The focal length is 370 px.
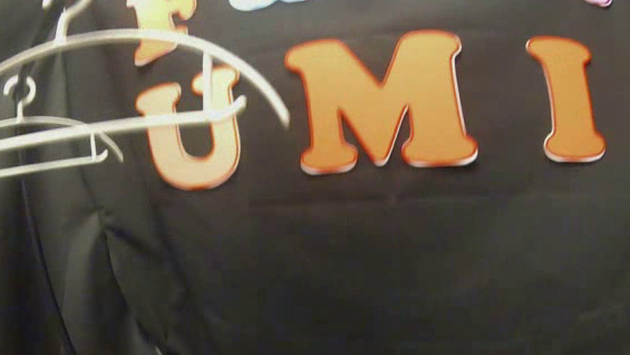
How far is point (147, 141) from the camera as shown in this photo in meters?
0.94

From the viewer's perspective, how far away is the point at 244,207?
84.7 cm

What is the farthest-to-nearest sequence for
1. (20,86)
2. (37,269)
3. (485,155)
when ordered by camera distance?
(37,269) → (485,155) → (20,86)

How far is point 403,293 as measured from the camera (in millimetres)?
759

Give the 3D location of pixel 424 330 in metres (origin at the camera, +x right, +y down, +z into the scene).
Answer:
(0.271, 0.393, 0.746)

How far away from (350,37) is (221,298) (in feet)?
2.71

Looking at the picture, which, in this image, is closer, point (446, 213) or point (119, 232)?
point (446, 213)

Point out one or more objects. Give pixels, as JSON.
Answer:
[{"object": "bare white hanger", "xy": [34, 126]}]

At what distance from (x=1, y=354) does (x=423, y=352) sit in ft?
4.02

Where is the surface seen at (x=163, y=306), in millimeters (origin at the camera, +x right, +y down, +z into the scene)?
(-482, 461, 1001)

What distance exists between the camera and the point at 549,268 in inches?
26.38

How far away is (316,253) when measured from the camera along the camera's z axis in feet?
2.65

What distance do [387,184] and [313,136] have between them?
0.20 m

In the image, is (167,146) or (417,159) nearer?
(417,159)

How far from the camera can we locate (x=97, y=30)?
944 millimetres

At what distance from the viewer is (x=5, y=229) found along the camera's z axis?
29.73 inches

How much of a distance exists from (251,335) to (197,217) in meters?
0.40

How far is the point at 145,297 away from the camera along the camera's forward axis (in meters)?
1.01
